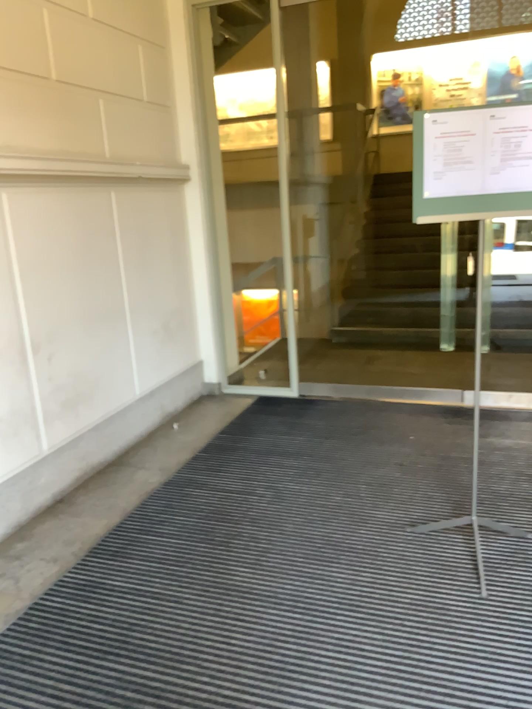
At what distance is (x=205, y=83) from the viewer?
448 cm

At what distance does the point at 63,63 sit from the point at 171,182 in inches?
51.1

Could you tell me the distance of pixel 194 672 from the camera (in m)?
1.99

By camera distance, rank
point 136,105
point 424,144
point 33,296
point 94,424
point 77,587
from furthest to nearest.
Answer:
point 136,105
point 94,424
point 33,296
point 77,587
point 424,144

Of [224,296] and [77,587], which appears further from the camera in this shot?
[224,296]

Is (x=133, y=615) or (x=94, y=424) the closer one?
(x=133, y=615)

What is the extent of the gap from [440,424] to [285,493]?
1.37 metres

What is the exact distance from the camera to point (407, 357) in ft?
15.5

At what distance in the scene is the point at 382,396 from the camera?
4.53 m

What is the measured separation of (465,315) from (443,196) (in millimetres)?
2236

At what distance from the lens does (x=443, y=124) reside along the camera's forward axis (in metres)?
2.15

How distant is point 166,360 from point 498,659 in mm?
3051

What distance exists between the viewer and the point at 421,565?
250 cm

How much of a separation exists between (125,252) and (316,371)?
1891 millimetres

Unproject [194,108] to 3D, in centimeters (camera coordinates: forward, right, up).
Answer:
(445, -53, 179)

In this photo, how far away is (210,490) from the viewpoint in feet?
10.7

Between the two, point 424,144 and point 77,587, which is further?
point 77,587

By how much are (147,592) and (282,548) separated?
2.05 feet

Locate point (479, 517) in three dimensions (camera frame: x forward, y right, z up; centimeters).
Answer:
(286, 103, -83)

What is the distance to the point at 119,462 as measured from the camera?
367 cm

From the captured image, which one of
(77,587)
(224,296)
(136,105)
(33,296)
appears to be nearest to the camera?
(77,587)

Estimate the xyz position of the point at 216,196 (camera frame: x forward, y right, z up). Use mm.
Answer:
(4688, -384, 1184)

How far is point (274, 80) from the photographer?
428 cm
